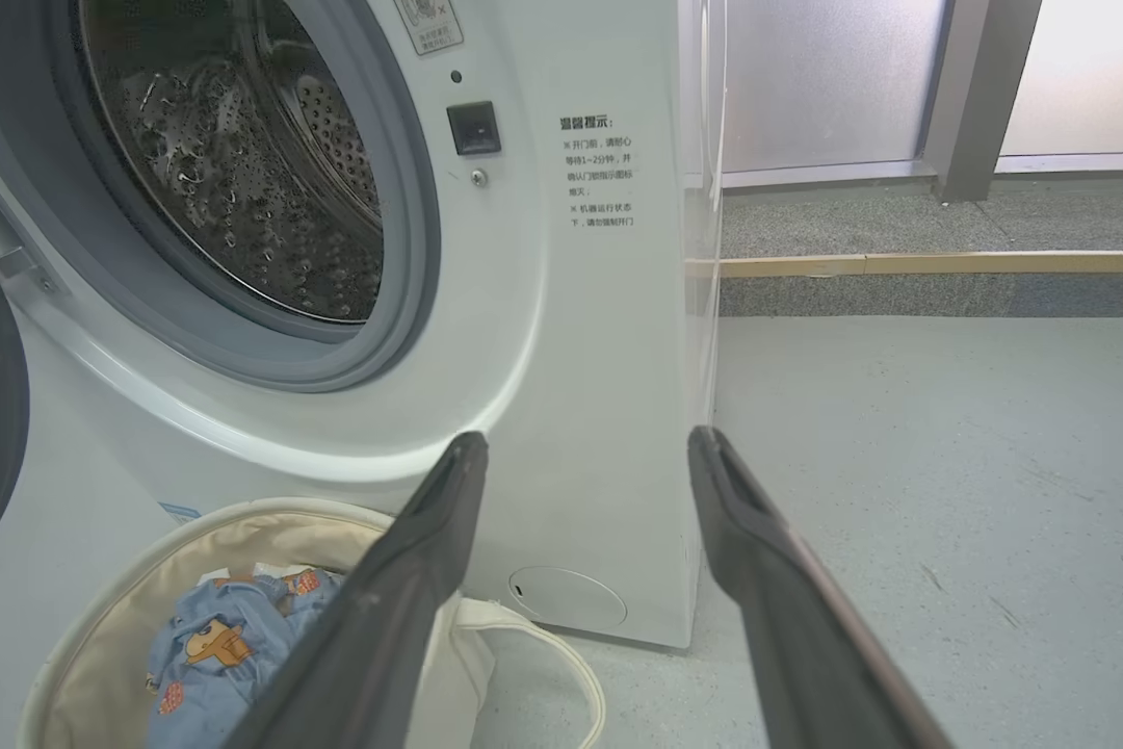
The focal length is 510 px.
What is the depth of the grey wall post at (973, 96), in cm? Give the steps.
True span ≈ 14.6 cm
Opposite edges: (935, 86), (1013, 107)
Apparent span = sqrt((1013 - 935)^2 + (107 - 86)^2) = 81 px
Depth = focal length * true span / apparent span = 510 * 14.6 / 81 = 91.9 cm
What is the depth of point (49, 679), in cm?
33.3
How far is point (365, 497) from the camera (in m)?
0.434
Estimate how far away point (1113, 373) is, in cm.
73.7
